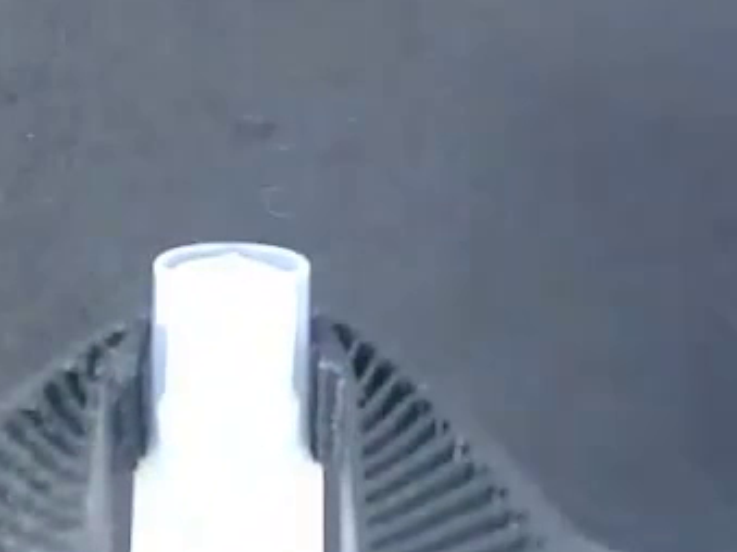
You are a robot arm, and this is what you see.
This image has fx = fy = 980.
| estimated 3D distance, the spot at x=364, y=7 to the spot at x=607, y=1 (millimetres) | 78 |
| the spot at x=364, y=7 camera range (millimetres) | 296 |
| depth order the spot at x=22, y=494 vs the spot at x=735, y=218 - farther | spot at x=735, y=218 |
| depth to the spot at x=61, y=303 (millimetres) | 278 |
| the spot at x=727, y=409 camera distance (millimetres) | 310 |
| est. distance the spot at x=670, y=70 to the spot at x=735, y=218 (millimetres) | 50 |
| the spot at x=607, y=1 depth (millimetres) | 311 |
